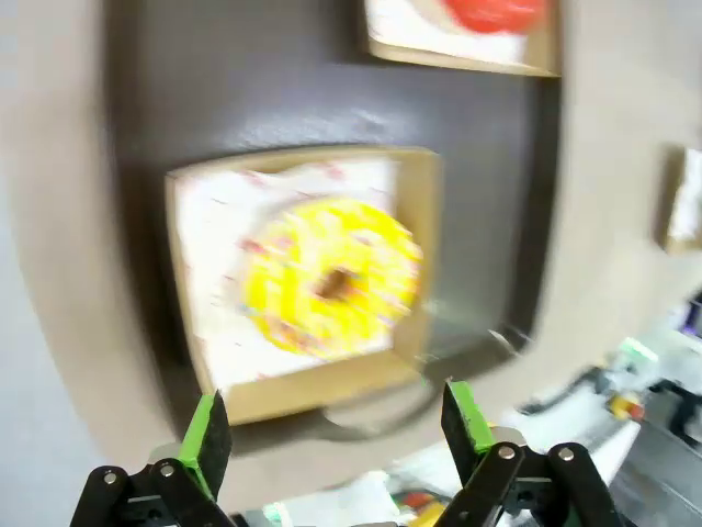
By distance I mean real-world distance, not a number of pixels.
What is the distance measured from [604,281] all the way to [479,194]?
0.25m

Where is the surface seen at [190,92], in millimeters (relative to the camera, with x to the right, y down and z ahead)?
(-78, -91, 179)

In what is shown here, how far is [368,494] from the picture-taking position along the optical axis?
0.46m

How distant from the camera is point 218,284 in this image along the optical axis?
0.691 ft

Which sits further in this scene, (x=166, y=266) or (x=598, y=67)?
(x=598, y=67)

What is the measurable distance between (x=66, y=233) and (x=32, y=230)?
22 millimetres

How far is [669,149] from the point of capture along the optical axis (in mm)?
376

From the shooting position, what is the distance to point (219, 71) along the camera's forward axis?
181 millimetres

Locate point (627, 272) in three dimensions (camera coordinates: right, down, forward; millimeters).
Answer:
(357, 2, 411)

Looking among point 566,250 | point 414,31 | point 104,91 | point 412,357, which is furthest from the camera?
point 566,250

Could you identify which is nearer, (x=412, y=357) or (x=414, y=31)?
(x=414, y=31)

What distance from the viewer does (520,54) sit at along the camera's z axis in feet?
0.73

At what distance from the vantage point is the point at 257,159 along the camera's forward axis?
173 mm

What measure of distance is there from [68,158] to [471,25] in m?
0.23

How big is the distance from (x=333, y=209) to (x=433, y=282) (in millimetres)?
118

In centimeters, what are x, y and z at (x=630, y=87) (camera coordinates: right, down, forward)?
(30.0, -19.3, 30.7)

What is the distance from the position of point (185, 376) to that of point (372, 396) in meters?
0.14

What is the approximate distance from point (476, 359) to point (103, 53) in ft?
1.10

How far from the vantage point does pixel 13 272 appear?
0.559 ft

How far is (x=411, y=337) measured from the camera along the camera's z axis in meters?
0.25

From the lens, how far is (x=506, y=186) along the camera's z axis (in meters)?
0.28

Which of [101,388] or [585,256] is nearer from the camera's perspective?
[101,388]

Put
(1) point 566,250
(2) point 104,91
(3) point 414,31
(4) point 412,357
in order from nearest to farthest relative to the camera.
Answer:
1. (2) point 104,91
2. (3) point 414,31
3. (4) point 412,357
4. (1) point 566,250
